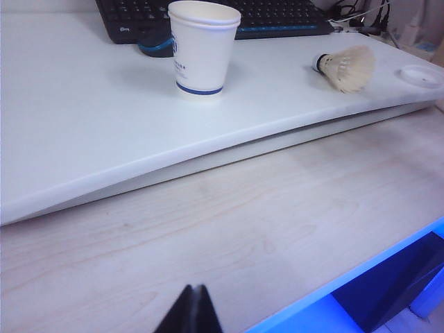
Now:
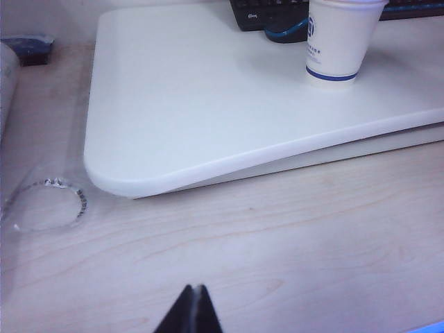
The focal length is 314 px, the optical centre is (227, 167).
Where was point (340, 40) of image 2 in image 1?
[201, 57]
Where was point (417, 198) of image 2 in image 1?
[278, 196]
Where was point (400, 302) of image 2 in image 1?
[264, 291]
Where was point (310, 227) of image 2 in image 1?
[185, 235]
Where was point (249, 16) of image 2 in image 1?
[121, 29]
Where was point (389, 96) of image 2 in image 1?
[250, 108]
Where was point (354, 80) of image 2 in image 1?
[220, 93]
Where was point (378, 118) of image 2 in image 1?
[240, 127]
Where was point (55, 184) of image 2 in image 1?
out of view
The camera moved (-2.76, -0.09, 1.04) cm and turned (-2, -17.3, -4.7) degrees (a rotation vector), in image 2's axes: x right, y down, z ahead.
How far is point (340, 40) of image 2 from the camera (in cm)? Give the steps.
In image 1: (201, 57)
Lens distortion: small
Corrected for the turn = (201, 57) rotated by (2, 17.3, 4.7) degrees = (307, 44)
Parallax in x = 307 - 340 = -33 px
Pixels from centre = 307 - 227 = 80 px
Depth = (focal length · move right - pixels from centre · move ahead) / parallax = (314 · (-2.76) - 80 · 1.04) / (-33) = (-866.64 - 83.2) / (-33) = -949.84 / (-33) = 28.8 cm
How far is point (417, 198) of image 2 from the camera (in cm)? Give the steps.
In image 1: (278, 196)
Lens distortion: small
Corrected for the turn = (278, 196) rotated by (2, 17.3, 4.7) degrees = (381, 196)
Parallax in x = 381 - 417 = -36 px
Pixels from centre = 381 - 227 = 154 px
Depth = (focal length · move right - pixels from centre · move ahead) / parallax = (314 · (-2.76) - 154 · 1.04) / (-36) = (-866.64 - 160.16) / (-36) = -1026.8 / (-36) = 28.5 cm
